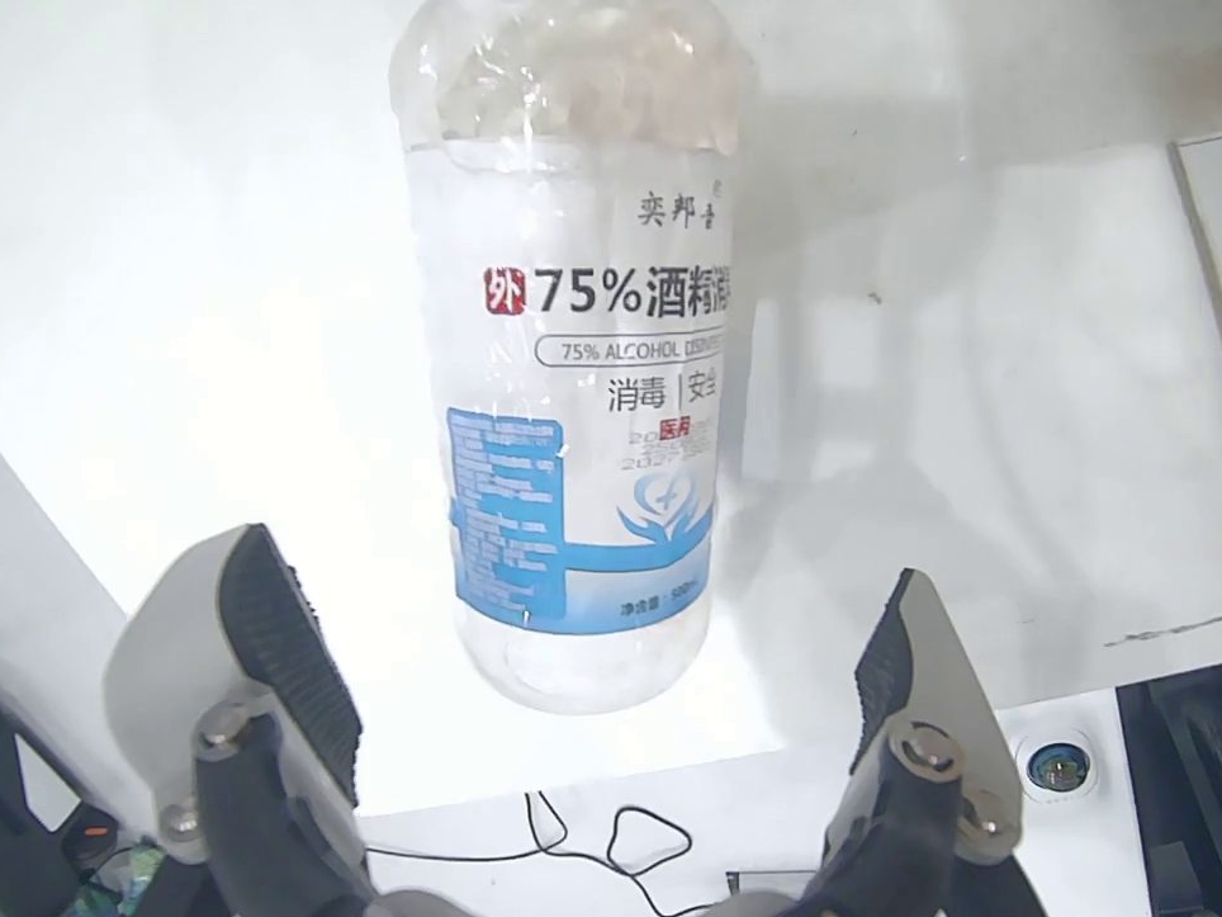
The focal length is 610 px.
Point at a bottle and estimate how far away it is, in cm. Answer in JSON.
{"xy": [565, 81], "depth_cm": 8.7}
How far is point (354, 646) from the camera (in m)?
0.232
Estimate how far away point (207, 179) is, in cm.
16.0
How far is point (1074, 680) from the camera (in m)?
0.187
